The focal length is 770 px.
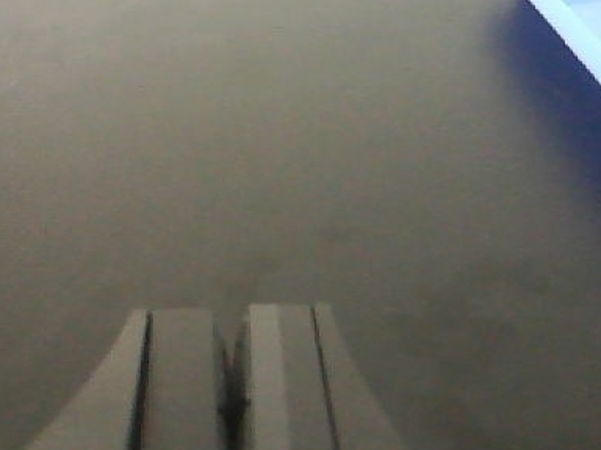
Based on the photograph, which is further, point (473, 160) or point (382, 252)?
point (473, 160)

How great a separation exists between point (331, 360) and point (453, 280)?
0.660 feet

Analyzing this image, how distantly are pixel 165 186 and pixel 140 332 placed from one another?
252 millimetres

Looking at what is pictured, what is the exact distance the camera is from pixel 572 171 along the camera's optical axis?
337mm

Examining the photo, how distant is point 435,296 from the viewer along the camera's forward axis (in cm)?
28.9

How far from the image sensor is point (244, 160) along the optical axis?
363 millimetres

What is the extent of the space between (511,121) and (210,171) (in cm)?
14.2

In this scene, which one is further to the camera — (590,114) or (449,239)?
(590,114)

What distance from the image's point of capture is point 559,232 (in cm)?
31.0

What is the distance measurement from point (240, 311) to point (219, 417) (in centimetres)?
19.8

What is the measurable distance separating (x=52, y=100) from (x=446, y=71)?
8.54 inches

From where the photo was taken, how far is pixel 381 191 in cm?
33.7

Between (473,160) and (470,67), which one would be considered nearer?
(473,160)

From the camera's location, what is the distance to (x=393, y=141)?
36.4 cm

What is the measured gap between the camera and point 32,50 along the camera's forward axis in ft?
1.546

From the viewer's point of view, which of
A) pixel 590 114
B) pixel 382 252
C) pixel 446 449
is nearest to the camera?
pixel 446 449

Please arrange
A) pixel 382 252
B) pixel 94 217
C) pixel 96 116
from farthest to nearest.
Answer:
pixel 96 116, pixel 94 217, pixel 382 252

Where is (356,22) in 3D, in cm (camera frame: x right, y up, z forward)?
(3.3, 12.2, 46.0)

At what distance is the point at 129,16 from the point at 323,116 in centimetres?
18.8

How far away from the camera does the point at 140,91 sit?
42.1 centimetres

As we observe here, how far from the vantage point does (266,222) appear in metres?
0.327

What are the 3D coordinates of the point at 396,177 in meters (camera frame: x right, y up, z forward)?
(0.042, 0.021, 0.344)

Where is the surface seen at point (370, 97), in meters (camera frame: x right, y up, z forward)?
(0.036, 0.065, 0.395)
